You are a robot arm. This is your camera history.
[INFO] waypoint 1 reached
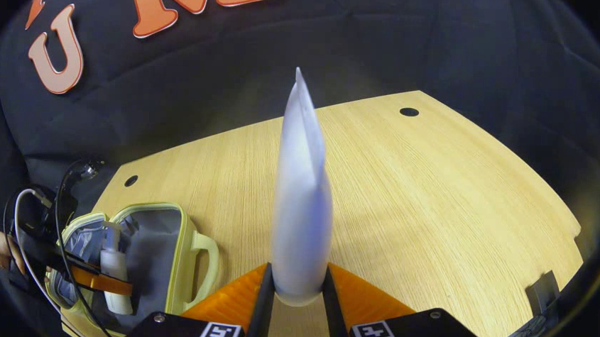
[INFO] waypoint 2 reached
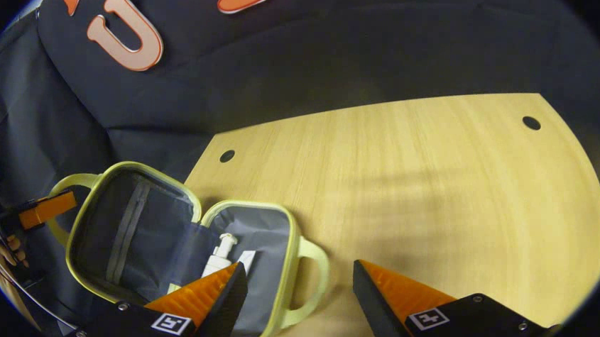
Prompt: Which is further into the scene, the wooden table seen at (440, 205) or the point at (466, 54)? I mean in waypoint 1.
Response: the point at (466, 54)

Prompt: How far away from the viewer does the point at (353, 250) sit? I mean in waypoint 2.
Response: 36.1 cm

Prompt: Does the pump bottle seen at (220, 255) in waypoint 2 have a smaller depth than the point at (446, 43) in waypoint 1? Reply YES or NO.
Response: YES

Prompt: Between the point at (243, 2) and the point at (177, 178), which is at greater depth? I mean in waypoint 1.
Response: the point at (177, 178)

